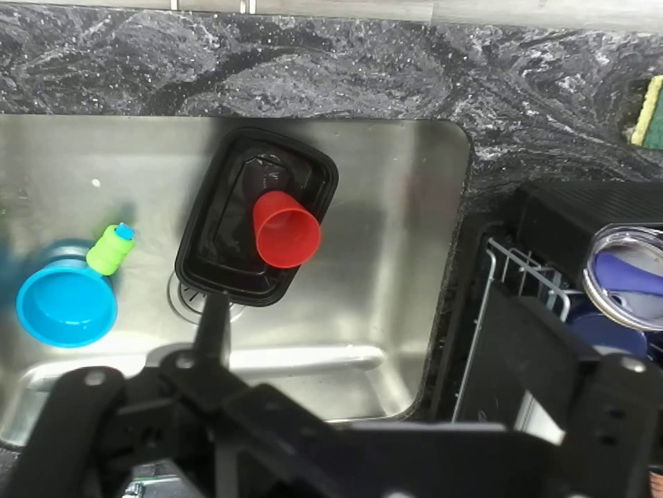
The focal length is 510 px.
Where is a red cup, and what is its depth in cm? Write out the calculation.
Position in the image: (294, 246)
Opposite edges: (254, 233), (318, 224)
Apparent span = sqrt((318 - 254)^2 + (233 - 224)^2) = 65 px
True span: about 7.7 cm
Distance = focal length * true span / apparent span = 510 * 7.7 / 65 = 60.4 cm
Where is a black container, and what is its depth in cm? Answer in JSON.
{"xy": [264, 163], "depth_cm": 63.0}
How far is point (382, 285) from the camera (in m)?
0.737
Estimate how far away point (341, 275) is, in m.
0.726
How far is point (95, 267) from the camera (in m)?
0.636
